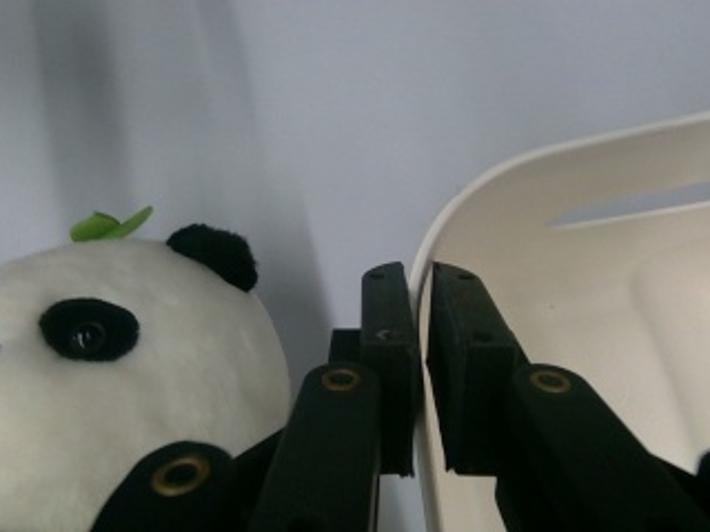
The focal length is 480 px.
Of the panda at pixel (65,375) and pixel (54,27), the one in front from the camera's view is the panda at pixel (65,375).
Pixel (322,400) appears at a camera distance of 6.7 centimeters.
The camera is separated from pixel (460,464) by 7.8 centimeters.
